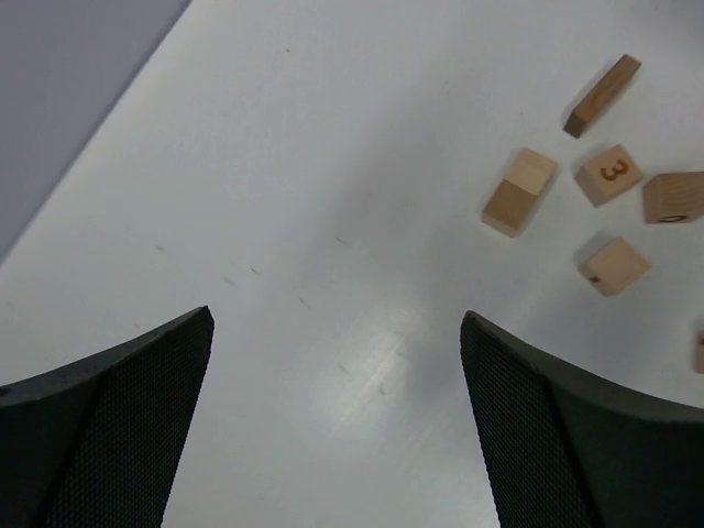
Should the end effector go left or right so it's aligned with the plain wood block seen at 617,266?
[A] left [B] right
[B] right

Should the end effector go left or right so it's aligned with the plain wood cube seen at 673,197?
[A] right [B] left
[A] right

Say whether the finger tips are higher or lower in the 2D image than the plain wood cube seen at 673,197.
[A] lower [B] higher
[A] lower

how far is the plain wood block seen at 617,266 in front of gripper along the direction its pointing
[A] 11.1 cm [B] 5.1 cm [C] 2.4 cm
[A] 11.1 cm

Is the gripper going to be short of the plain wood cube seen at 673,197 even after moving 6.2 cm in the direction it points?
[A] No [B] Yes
[B] Yes

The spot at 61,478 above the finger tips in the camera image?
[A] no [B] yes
[A] no

